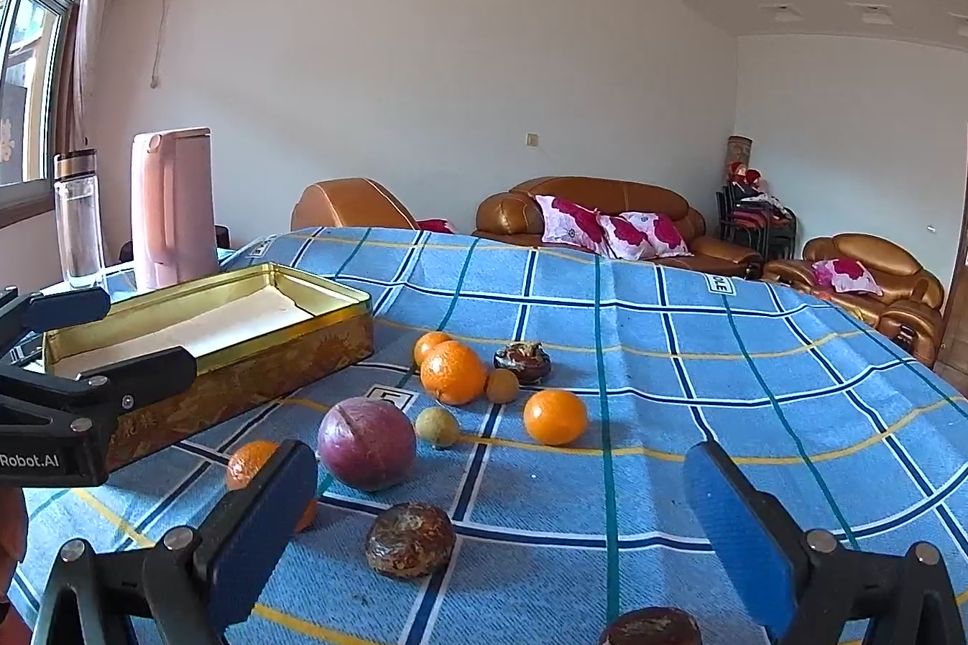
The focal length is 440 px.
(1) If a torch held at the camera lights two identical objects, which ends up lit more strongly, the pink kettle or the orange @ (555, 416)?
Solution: The orange.
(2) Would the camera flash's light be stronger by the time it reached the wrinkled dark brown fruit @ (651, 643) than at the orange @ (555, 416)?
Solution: Yes.
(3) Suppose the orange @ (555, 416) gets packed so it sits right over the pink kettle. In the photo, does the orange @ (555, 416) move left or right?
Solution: Left.
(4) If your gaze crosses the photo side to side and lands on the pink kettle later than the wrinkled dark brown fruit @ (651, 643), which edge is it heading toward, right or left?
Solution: Left.
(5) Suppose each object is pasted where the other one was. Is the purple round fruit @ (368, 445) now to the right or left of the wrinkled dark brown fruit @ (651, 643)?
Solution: Right.
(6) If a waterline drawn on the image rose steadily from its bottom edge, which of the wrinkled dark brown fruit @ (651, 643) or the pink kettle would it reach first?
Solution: The wrinkled dark brown fruit.
